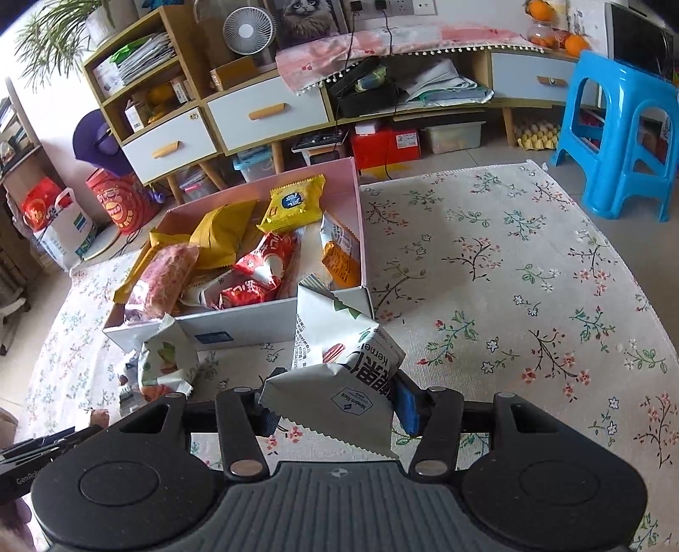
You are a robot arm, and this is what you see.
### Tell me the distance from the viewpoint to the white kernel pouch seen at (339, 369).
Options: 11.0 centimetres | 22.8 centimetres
11.0 centimetres

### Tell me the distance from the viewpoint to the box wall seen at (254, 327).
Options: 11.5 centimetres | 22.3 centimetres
22.3 centimetres

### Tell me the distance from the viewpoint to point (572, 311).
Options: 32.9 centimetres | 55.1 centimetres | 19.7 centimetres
19.7 centimetres

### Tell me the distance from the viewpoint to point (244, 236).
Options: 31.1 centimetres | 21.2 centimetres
31.1 centimetres

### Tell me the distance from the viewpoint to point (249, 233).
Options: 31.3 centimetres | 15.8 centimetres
31.3 centimetres

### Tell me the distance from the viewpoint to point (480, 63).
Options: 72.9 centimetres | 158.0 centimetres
72.9 centimetres

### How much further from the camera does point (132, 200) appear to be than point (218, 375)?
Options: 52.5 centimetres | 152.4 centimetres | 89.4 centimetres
89.4 centimetres

